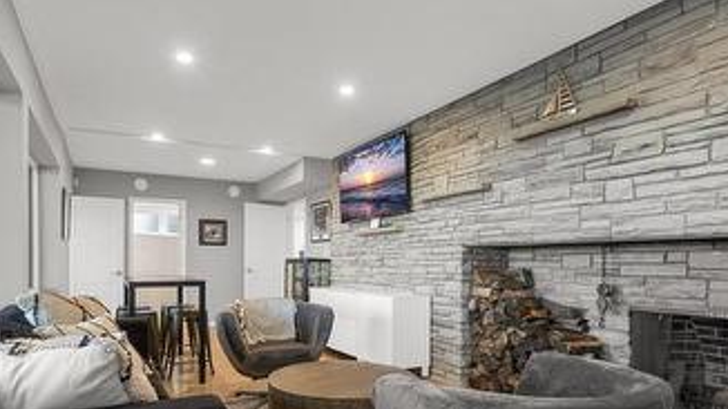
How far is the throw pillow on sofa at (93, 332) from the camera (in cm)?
131.7
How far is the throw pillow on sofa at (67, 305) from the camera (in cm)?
297.7
